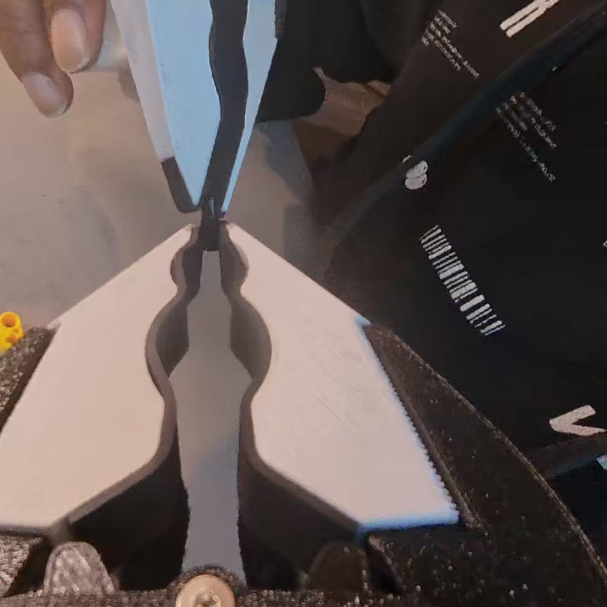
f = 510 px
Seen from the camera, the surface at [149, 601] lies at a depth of 5.2 centimeters.
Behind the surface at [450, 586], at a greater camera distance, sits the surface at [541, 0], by 16.1 centimeters.
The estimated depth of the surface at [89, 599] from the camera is 5.1 centimeters.
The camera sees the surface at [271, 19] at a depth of 16.3 centimeters.
